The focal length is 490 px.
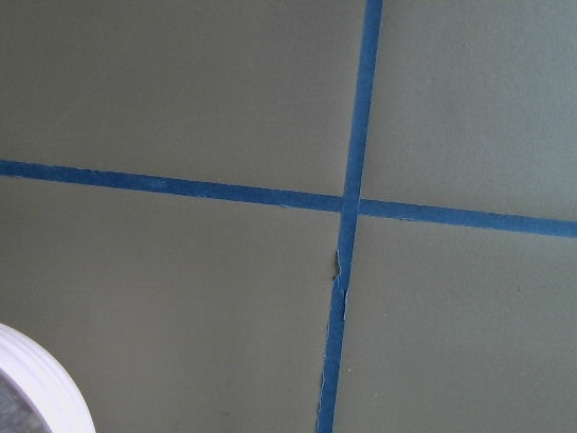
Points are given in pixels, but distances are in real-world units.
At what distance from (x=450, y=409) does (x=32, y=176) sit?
0.987 ft

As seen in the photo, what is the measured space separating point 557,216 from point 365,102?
0.451ft

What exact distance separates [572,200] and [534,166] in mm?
31

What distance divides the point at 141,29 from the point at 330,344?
0.756ft

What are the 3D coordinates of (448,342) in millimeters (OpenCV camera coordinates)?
(99, 78, 309)

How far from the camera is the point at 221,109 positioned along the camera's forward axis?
303 mm

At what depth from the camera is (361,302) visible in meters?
0.308

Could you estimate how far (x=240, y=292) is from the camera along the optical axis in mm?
309

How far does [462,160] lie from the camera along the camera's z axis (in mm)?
303

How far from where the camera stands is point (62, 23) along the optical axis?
30.2 cm

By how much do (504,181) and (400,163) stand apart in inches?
2.54

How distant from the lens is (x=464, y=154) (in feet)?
0.995

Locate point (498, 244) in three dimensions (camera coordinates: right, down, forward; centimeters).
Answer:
(12.9, 1.7, 30.6)

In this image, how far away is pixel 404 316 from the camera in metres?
0.308

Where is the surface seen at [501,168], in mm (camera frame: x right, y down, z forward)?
(131, -29, 303)

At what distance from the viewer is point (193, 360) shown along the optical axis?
31.1 centimetres

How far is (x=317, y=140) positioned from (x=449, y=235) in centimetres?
10.1

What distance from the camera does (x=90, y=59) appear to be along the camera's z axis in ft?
0.993
